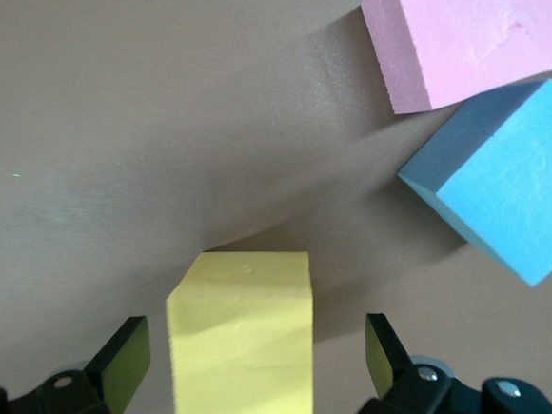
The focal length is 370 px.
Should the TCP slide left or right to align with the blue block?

Right.

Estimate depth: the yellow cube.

15.2 centimetres.

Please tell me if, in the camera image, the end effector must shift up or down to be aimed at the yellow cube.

Up.

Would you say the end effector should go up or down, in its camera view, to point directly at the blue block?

Up.

